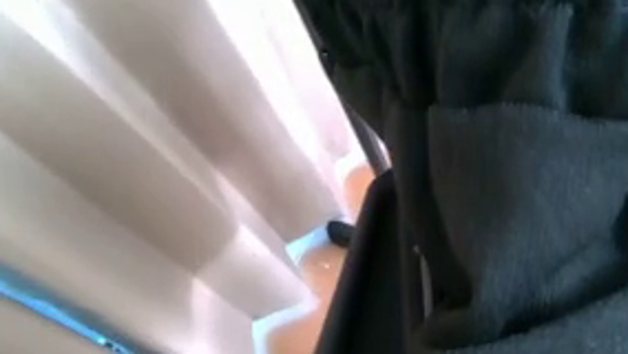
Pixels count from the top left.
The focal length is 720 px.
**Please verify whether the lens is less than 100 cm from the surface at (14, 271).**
Yes

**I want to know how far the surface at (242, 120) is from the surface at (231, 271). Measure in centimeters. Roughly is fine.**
24 cm

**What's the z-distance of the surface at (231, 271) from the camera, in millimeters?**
1125 mm

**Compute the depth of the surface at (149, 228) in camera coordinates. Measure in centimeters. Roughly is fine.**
95 cm

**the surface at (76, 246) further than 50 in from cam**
No

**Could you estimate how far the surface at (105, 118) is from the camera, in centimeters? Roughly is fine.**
83 cm

